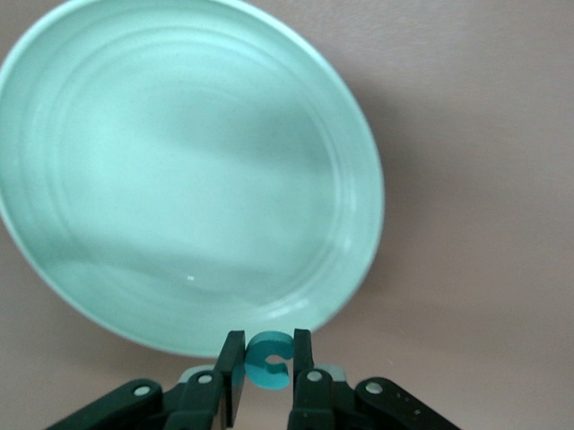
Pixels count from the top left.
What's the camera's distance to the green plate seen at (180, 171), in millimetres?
187 millimetres
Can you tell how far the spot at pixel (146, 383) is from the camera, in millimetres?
111 millimetres
